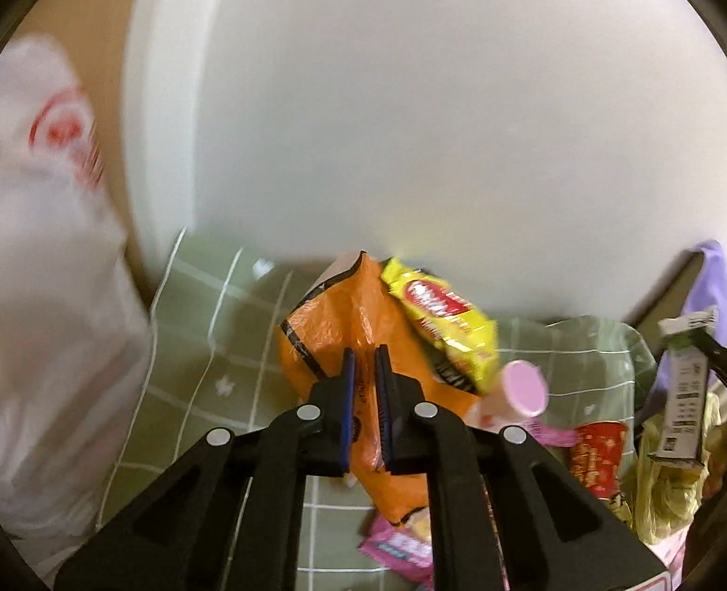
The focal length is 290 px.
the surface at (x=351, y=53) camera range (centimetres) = 11
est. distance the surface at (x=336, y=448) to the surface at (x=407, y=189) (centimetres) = 16
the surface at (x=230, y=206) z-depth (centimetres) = 18
